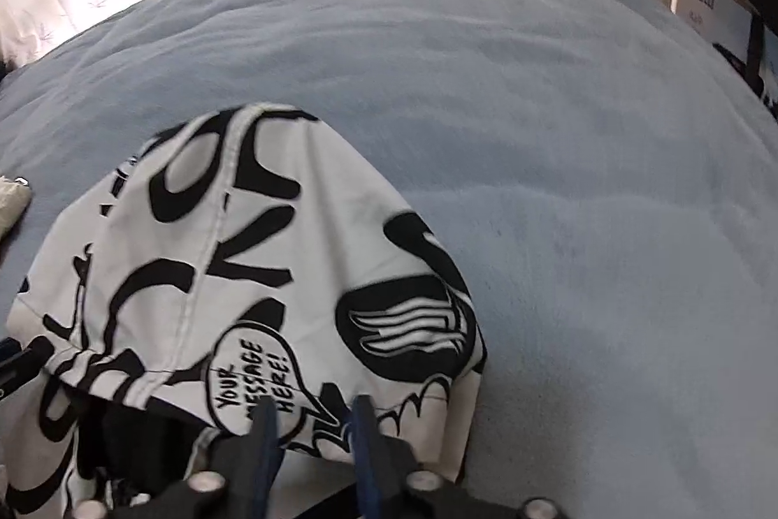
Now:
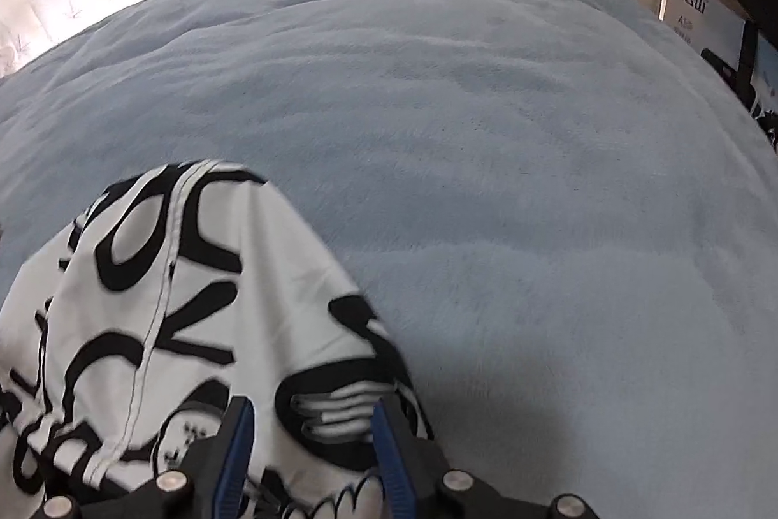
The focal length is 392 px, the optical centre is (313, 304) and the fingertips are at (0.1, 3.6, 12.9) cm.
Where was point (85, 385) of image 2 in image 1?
[130, 313]
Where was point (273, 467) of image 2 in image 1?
[332, 381]
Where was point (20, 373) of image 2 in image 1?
[54, 318]
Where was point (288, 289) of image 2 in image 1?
[344, 212]
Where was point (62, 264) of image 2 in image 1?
[104, 208]
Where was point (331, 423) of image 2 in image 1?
[389, 337]
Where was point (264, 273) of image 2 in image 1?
[321, 198]
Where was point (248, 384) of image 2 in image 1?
[305, 302]
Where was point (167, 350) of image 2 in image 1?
[219, 276]
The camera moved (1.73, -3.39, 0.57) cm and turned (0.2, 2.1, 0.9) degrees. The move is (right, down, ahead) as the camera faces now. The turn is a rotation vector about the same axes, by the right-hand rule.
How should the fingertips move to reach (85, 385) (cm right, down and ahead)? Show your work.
In image 1: (130, 313)
Lens distortion: too large to triangulate
Depth by eye ≈ 16.7 cm
Right of the camera ≈ -11.2 cm
Down from the camera ≈ 4.0 cm
From the fingertips = (right, down, depth) − fingertips = (-11.2, 4.0, 16.7) − (0.1, 3.6, 12.9) = (-11.3, 0.4, 3.8) cm
Between the fingers? no
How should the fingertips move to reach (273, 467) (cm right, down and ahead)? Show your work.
In image 1: (332, 381)
Lens distortion: too large to triangulate
Depth by eye ≈ 12.8 cm
Right of the camera ≈ -1.4 cm
Down from the camera ≈ 5.7 cm
From the fingertips = (right, down, depth) − fingertips = (-1.4, 5.7, 12.8) − (0.1, 3.6, 12.9) = (-1.5, 2.1, -0.1) cm
Between the fingers? no
